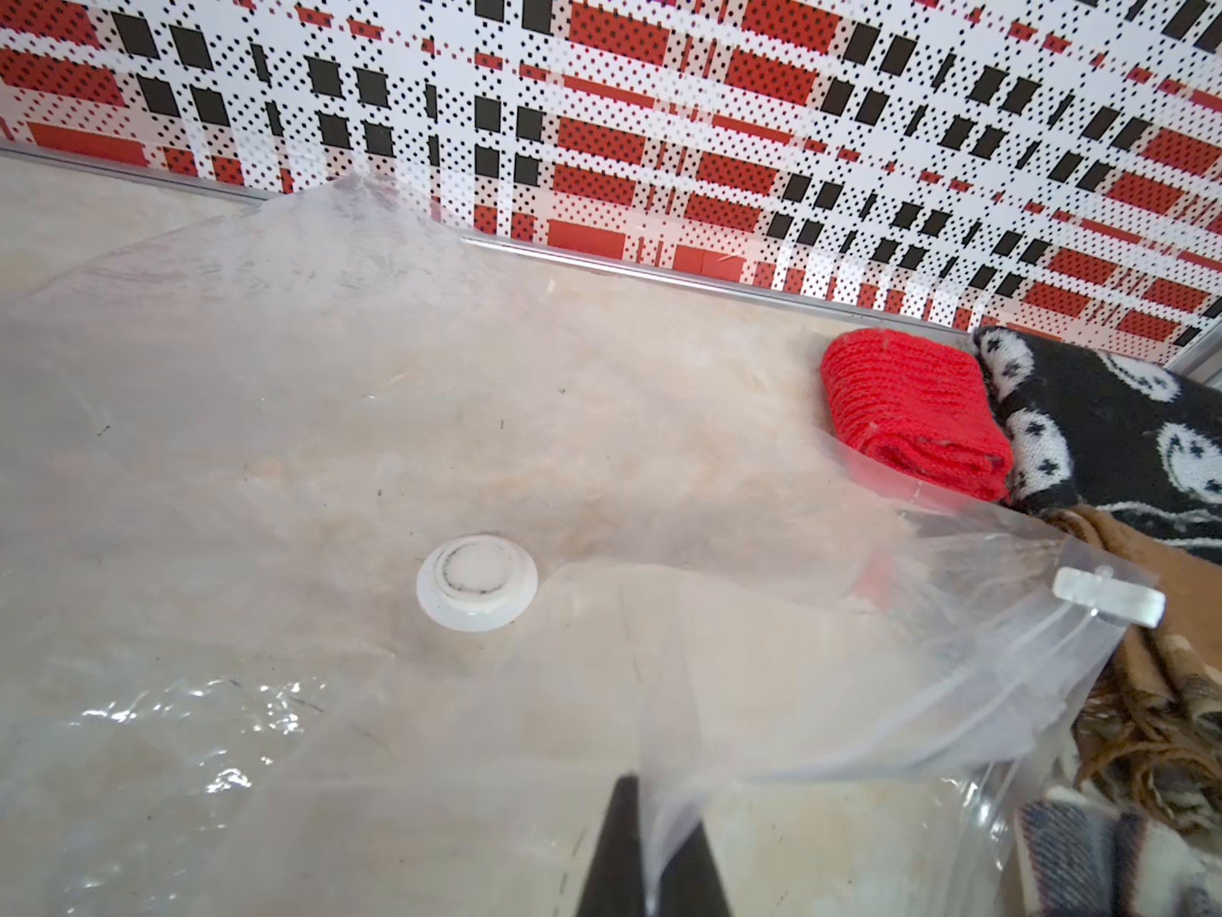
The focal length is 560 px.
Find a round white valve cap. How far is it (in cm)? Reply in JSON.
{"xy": [476, 575], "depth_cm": 27.2}
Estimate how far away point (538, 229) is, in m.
0.48
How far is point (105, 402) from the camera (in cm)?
27.6
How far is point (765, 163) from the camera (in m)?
0.46
